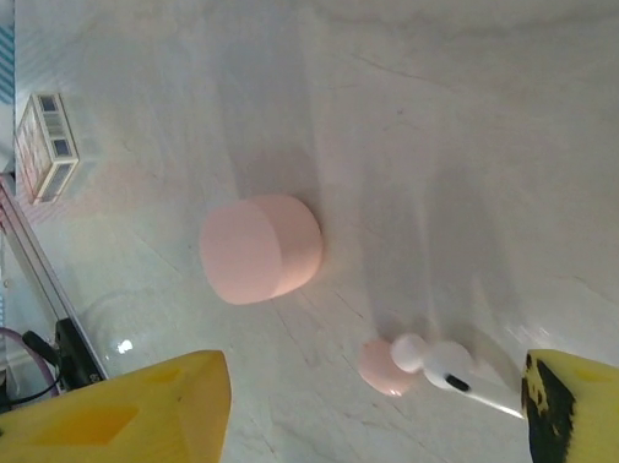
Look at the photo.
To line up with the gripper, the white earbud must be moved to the left in this image.
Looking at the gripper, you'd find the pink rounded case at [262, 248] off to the left in this shot.
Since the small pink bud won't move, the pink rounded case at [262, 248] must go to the right in the image to meet it.
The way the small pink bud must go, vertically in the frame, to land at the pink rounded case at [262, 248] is up.
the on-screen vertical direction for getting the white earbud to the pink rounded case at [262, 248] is up
